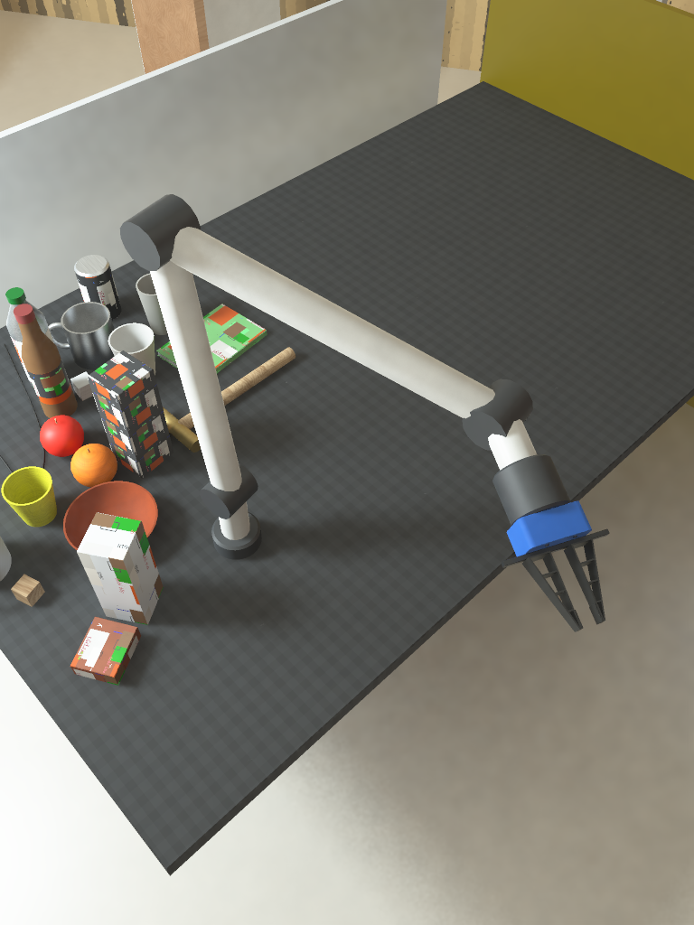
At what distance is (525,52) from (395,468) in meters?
1.334

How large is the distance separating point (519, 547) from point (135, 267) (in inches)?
46.51

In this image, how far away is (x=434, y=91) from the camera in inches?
96.10

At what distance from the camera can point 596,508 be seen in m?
2.146

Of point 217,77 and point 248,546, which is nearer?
point 248,546

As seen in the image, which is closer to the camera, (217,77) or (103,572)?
(103,572)

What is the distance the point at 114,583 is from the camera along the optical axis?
115.9cm

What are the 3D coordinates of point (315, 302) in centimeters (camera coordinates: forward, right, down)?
(91.9, -3.4, -17.7)

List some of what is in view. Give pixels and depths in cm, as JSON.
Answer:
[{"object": "can", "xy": [98, 283], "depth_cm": 158.4}]

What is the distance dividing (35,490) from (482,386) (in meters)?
0.792

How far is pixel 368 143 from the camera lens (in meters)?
2.087

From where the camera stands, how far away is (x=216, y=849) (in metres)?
1.626

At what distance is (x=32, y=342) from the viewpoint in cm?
137.2

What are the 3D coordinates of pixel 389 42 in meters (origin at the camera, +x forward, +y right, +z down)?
(2.196, 0.111, -1.108)

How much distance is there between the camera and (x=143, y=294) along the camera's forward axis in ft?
5.099

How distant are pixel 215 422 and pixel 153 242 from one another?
291mm

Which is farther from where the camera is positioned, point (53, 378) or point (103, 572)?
point (53, 378)

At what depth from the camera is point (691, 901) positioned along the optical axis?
157.3cm
